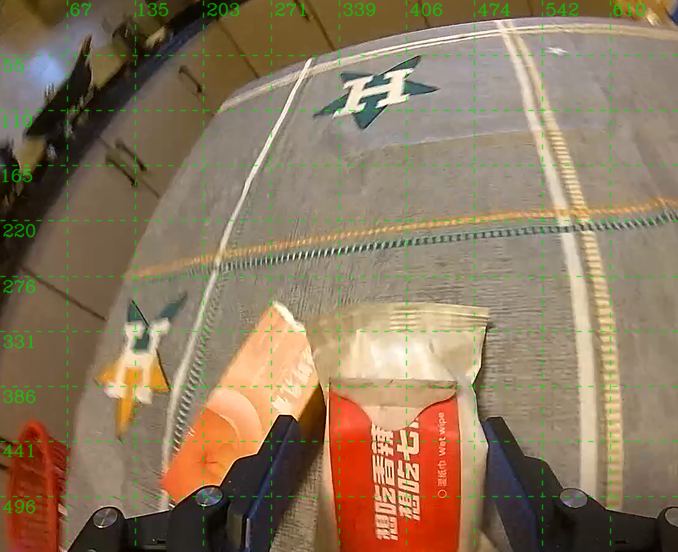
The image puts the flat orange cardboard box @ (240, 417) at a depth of 144 millimetres.
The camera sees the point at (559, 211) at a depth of 158 millimetres.
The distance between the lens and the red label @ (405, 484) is 93 millimetres.
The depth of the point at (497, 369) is 133 millimetres.
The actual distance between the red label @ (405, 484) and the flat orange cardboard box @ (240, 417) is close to 79 millimetres.
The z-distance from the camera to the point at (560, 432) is 110 millimetres.
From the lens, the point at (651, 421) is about 94 millimetres away.
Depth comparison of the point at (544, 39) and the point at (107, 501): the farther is the point at (544, 39).
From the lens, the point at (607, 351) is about 116 millimetres away.
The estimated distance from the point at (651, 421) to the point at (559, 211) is 107 millimetres.
